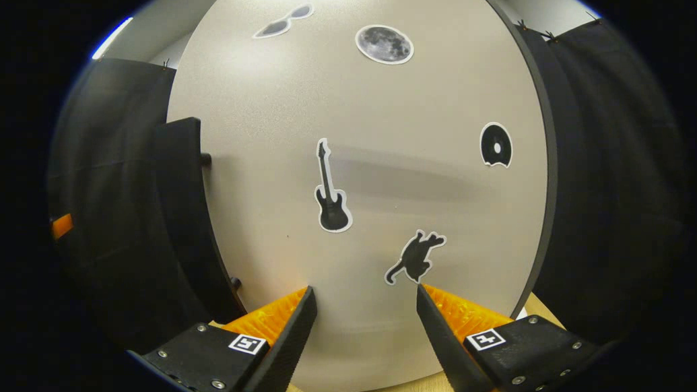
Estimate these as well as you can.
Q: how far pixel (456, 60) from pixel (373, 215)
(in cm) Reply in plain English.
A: I get 17.8 cm.
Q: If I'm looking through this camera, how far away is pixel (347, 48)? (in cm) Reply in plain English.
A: That's 12.7 cm.
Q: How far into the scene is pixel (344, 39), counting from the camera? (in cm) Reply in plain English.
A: Depth: 12.5 cm.
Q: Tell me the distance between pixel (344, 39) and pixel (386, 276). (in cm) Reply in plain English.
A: Just about 21.3 cm.
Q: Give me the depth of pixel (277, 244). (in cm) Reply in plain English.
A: It's about 13.8 cm away.
